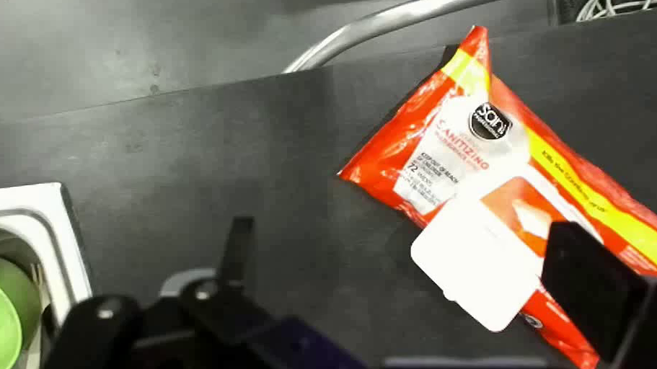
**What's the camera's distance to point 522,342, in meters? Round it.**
Point 522,342 sits about 0.52 m away.

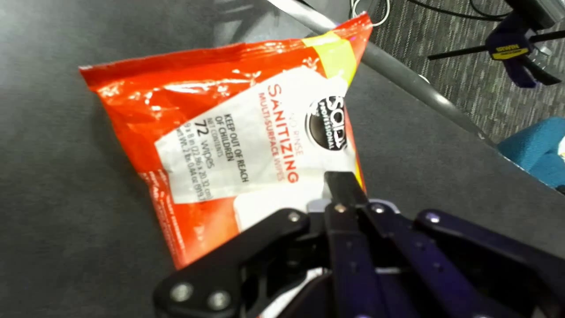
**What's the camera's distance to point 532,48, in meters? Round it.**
Point 532,48 sits about 0.51 m away.

